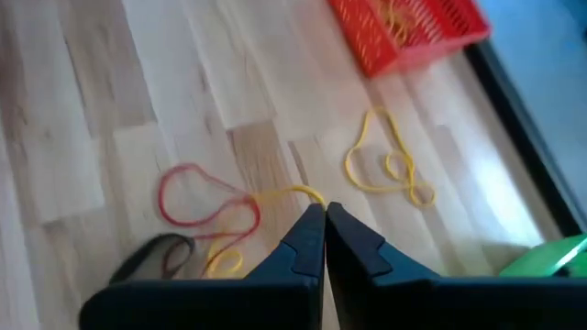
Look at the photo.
**the depth at the surface at 192,133 (inches)? Roughly is fine. Tell me briefly.**
Roughly 9 inches from the viewpoint.

**How far does the surface at 227,229 lie from the point of view of this shot (inches)? Roughly is fine. Tell me briefly.**
About 8 inches.

**Quick one: the surface at 72,22 nearer the lens than the surface at 557,316?**
nope

**So how far away from us is the surface at 387,182 in this picture (inches)? Roughly is fine. Tell me briefly.**
The surface at 387,182 sits about 10 inches away.

**Any idea how far the surface at 387,182 is from the surface at 72,22 (inches)? Roughly is fine. Tell me briefly.**
The distance is about 11 inches.

**Between the surface at 227,229 and the surface at 192,133, how far is it (inches)? Roughly is fine. Tell me briefly.**
Approximately 3 inches.

**What is the direct line distance between the surface at 557,316 and the surface at 168,31 (inches)? Roughly is fine. Tell me briefly.**
11 inches

**Is the surface at 208,226 nearer to the point the photo was taken from than the surface at 168,31?**
yep

